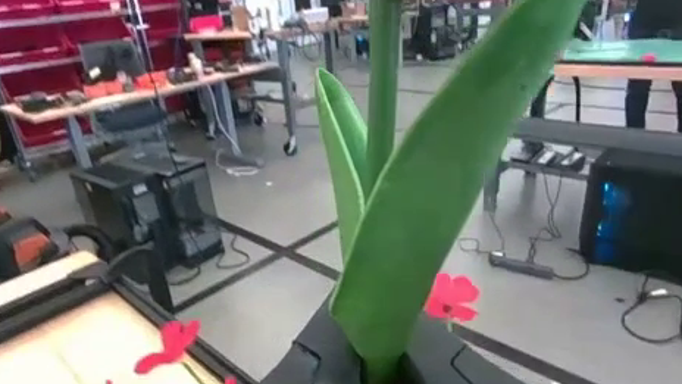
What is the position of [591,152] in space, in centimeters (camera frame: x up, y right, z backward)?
(17.1, 109.8, -215.2)

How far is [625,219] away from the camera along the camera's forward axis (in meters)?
2.003

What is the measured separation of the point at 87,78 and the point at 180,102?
1.389 m

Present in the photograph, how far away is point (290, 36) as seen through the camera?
11.788 feet

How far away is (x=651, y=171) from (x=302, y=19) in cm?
264.2

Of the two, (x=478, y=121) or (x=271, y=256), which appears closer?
(x=478, y=121)

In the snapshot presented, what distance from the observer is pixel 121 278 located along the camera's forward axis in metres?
0.740

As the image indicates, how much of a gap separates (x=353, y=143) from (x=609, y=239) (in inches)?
89.81

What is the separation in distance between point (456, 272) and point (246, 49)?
8.812 feet

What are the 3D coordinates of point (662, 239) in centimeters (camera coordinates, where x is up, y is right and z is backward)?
(-19.1, 128.8, -195.1)

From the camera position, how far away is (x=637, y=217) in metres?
1.976

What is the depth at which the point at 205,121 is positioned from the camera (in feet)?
14.845

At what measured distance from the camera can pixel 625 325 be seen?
175.6 cm

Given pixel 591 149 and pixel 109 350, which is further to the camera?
pixel 591 149

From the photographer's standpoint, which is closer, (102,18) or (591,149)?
(591,149)

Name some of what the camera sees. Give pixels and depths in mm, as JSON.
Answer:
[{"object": "leaf", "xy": [366, 322], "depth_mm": 77}]

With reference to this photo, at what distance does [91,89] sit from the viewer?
2907 millimetres

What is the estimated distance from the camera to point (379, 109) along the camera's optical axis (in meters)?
0.089
